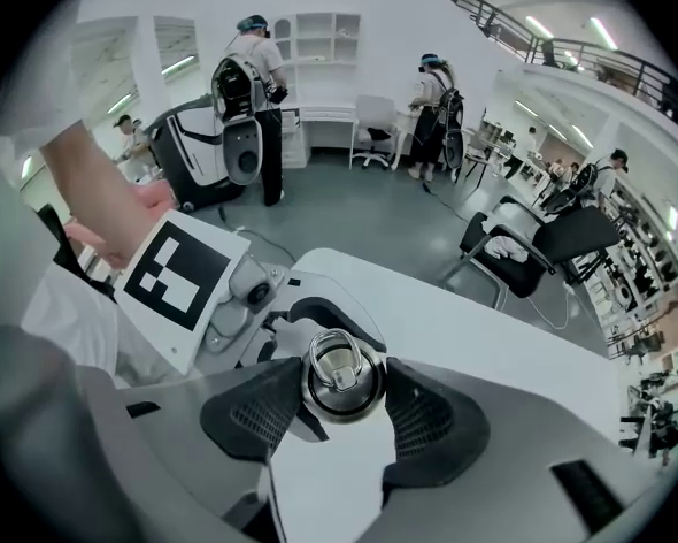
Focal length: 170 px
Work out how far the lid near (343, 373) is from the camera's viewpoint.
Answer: 0.3 ft
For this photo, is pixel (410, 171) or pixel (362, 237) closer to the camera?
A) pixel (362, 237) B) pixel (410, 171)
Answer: A)
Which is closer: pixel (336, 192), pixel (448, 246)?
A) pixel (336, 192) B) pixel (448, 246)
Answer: B)
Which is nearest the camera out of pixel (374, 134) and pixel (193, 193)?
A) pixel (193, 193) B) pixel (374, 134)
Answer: A)
